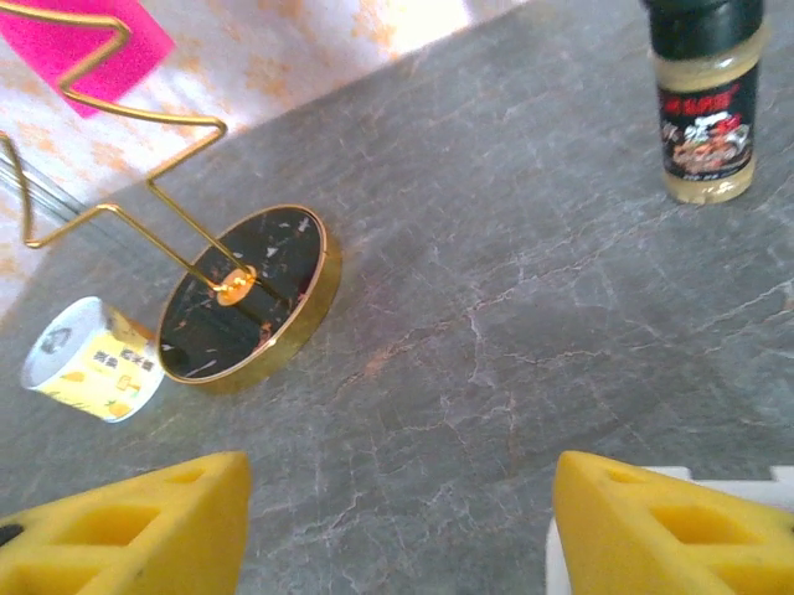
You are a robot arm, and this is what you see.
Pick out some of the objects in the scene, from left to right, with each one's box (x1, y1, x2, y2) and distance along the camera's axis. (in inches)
pink paper: [0, 0, 174, 118], 11.5 in
gold wire mug rack: [0, 0, 341, 392], 13.1 in
seasoning bottle: [643, 0, 768, 205], 7.0 in

